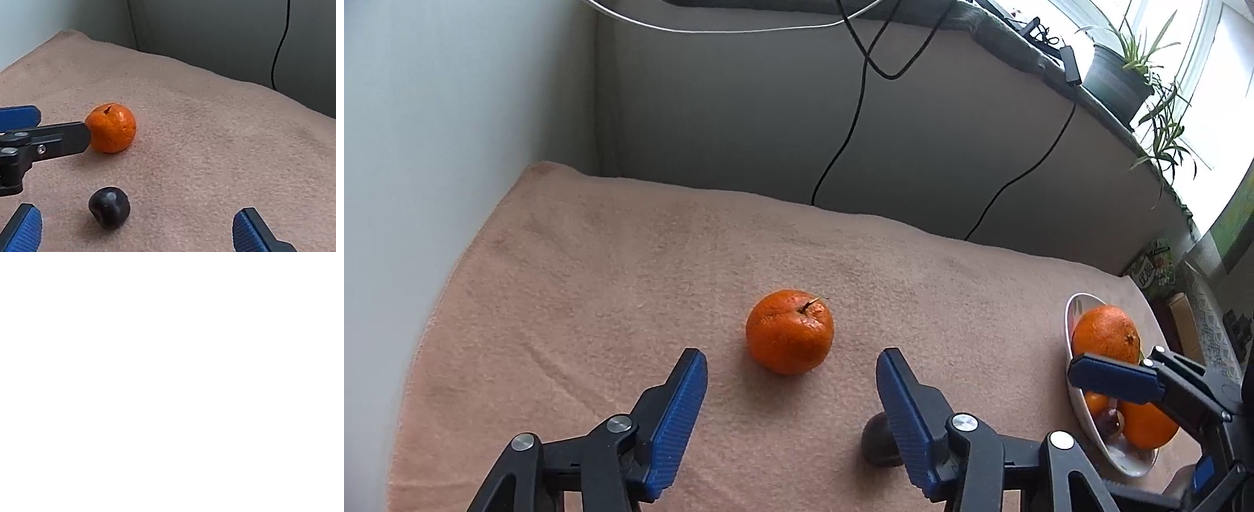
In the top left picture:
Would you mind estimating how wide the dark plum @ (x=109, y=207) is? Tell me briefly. Somewhere near 1.0 inches.
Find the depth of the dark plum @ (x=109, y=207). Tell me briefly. It's roughly 7.4 inches from the lens.
